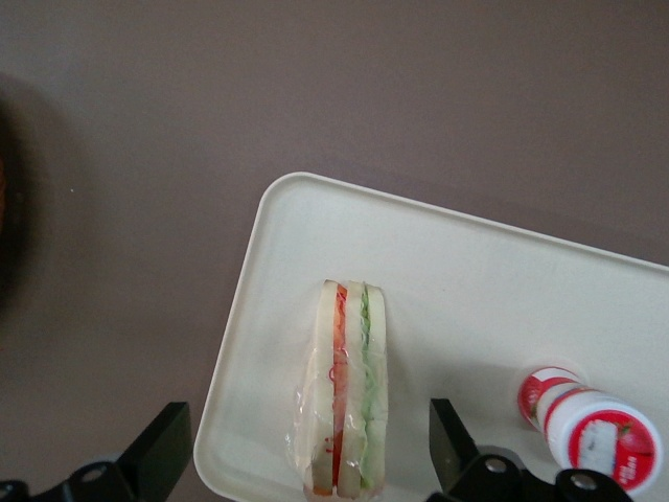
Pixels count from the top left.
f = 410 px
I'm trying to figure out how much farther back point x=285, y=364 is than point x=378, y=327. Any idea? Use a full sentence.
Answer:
The depth of point x=285, y=364 minus the depth of point x=378, y=327 comes out to 47 millimeters.
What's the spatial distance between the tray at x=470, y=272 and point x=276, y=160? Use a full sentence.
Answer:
Going straight from the tray at x=470, y=272 to point x=276, y=160 covers 177 millimeters.
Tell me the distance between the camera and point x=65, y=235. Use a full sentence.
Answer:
From the lens, point x=65, y=235 is about 350 millimeters away.
